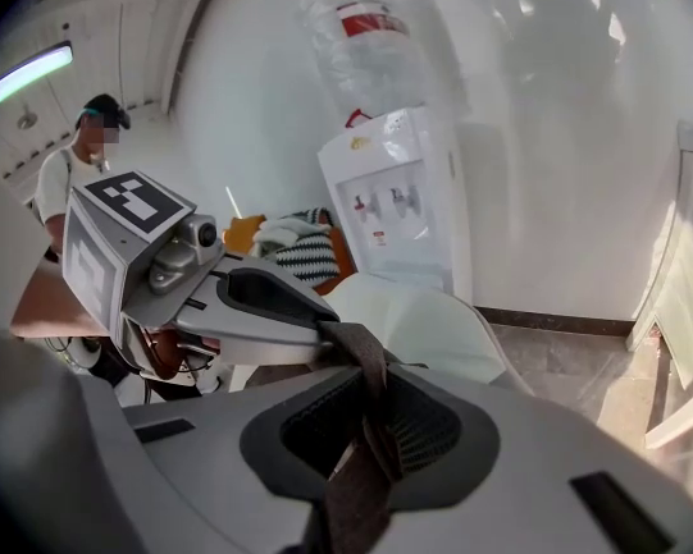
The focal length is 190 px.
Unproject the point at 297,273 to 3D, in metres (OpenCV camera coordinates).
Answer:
(-0.200, -0.015, 0.796)

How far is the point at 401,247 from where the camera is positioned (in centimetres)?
47.0

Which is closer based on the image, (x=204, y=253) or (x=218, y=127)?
(x=204, y=253)

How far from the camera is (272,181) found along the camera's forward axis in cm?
113.2

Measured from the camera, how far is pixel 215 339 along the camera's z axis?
10.0 centimetres

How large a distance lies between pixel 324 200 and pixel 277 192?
0.419 m

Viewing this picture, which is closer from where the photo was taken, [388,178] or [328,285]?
[388,178]

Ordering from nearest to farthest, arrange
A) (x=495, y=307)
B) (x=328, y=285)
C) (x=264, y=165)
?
(x=495, y=307) < (x=328, y=285) < (x=264, y=165)

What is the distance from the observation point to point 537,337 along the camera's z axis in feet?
1.863

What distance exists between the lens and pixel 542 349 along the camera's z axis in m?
0.526

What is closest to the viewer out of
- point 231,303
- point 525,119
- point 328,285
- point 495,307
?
point 231,303

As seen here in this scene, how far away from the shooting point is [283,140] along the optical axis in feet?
2.933

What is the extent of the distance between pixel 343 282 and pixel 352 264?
1.716 ft

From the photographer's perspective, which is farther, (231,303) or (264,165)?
(264,165)

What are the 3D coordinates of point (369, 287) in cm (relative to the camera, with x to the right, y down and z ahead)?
(5.5, 2.5, 46.4)

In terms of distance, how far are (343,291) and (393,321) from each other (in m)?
0.182

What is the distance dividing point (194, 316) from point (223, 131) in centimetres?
183.1

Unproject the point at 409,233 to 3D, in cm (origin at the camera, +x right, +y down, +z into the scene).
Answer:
(14.5, -10.2, 42.9)

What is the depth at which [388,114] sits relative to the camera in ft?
0.940

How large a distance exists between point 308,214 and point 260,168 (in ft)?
1.783

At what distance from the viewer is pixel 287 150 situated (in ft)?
3.008

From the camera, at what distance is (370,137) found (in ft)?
1.096

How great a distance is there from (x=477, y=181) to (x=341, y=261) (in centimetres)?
68.2
